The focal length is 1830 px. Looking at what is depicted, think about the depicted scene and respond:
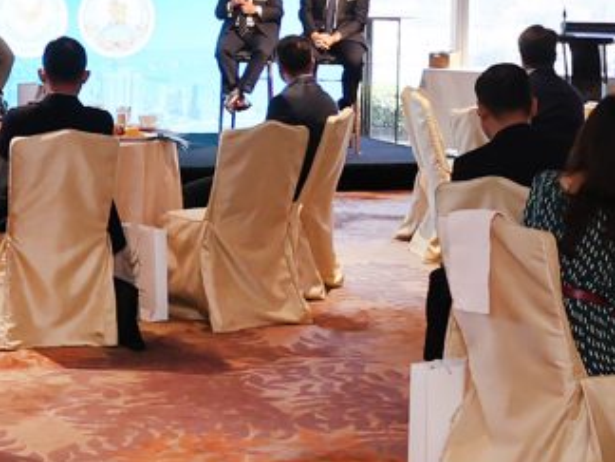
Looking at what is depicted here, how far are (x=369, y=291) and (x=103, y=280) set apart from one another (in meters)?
1.89

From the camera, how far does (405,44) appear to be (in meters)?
19.0

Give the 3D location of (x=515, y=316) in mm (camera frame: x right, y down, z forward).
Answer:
(505, 208, 4597)

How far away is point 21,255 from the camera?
680 centimetres

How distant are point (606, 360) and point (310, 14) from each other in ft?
29.5

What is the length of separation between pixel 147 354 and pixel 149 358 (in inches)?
2.8

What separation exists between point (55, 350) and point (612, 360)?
9.04 ft

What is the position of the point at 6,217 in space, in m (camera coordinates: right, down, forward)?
(-1.15, -0.05, 6.94)

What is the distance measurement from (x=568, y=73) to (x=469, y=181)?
972cm

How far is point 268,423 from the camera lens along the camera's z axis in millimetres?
5882

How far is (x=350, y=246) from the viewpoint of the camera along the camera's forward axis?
9973mm

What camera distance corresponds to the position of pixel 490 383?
15.6 feet

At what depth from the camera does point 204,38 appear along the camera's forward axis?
16.8 meters

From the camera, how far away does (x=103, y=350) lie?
687 centimetres

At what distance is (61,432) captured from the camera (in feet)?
18.5

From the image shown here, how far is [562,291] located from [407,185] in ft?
28.4

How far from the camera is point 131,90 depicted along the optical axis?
16.6 meters

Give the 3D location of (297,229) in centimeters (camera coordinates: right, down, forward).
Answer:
(-5, -1, 791)
